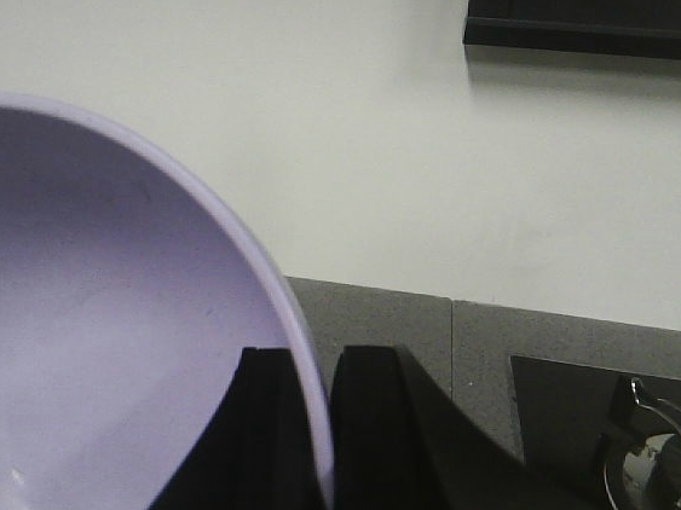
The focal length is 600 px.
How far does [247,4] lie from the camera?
0.628 meters

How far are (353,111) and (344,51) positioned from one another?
0.214 ft

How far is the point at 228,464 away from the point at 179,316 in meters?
0.075

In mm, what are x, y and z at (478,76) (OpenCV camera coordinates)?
(143, -185, 621)

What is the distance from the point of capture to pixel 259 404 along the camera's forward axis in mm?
95

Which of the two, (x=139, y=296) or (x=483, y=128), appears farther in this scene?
(x=483, y=128)

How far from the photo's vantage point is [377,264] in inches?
29.09

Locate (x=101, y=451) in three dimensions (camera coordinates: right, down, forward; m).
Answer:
(-0.062, 0.051, 0.159)

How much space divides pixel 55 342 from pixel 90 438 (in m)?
0.027

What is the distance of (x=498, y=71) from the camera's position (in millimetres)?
615

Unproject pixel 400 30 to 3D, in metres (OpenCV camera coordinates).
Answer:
(0.062, -0.232, 0.614)

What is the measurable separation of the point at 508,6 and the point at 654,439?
0.394 metres

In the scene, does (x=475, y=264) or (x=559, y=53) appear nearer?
(x=559, y=53)

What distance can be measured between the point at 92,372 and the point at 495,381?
0.507 metres

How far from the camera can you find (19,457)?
159 millimetres

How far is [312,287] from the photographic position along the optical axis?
0.745 meters

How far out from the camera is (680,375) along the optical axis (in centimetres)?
63.6

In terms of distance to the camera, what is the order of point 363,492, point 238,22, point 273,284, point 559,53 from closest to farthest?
point 363,492 → point 273,284 → point 559,53 → point 238,22

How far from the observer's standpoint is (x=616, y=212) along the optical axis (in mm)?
659

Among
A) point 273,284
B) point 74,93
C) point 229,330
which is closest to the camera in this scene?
point 273,284

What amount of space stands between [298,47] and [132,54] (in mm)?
194

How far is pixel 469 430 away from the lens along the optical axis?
8.6cm
